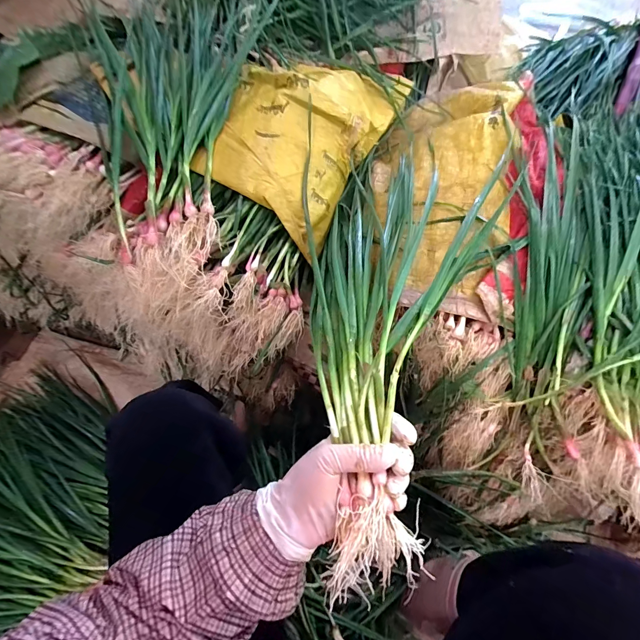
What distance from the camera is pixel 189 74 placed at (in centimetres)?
57.0

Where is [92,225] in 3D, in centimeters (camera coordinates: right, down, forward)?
(-36.2, -14.9, 55.3)

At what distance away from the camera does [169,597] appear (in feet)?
0.922

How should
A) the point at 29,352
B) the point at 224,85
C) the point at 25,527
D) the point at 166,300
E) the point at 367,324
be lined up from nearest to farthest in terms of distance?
the point at 367,324 < the point at 166,300 < the point at 224,85 < the point at 25,527 < the point at 29,352

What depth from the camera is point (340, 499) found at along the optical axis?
292 millimetres

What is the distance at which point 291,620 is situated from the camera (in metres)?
0.609

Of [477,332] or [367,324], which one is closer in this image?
[367,324]

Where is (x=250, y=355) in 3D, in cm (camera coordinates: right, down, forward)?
(-10.4, 5.3, 52.2)

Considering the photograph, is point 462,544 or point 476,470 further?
point 462,544

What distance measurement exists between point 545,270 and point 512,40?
27.28 inches

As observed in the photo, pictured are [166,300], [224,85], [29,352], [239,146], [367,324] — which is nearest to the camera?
[367,324]

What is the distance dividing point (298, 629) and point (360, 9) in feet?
3.865

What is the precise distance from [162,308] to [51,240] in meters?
0.272

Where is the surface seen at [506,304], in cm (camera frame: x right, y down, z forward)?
(25.2, -2.1, 47.6)

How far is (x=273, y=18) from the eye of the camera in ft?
2.158

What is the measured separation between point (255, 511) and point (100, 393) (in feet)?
2.806

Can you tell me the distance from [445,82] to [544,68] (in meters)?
0.203

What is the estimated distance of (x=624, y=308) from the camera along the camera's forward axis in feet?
1.444

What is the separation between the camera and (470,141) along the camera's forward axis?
22.10 inches

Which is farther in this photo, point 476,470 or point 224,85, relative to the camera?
point 224,85

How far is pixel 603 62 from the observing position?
2.350 feet

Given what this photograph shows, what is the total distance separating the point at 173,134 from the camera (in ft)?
1.719

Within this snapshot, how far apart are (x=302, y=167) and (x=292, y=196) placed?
5.4 cm
